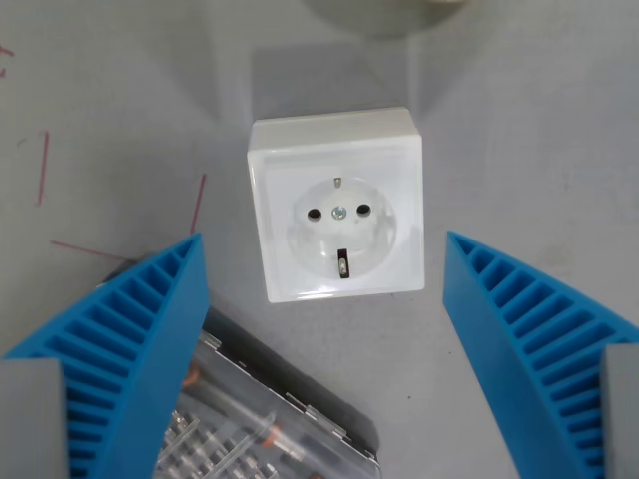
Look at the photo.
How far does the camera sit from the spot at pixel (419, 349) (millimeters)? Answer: The spot at pixel (419, 349) sits about 300mm away.
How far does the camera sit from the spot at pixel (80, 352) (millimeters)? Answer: The spot at pixel (80, 352) sits about 103mm away.
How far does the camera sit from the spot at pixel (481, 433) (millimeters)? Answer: The spot at pixel (481, 433) sits about 322mm away.
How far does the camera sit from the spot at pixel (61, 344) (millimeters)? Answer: The spot at pixel (61, 344) sits about 103mm away.
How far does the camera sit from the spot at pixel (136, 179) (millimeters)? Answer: The spot at pixel (136, 179) sits about 259mm away.
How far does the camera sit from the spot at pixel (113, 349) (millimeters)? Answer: The spot at pixel (113, 349) sits about 109mm away.
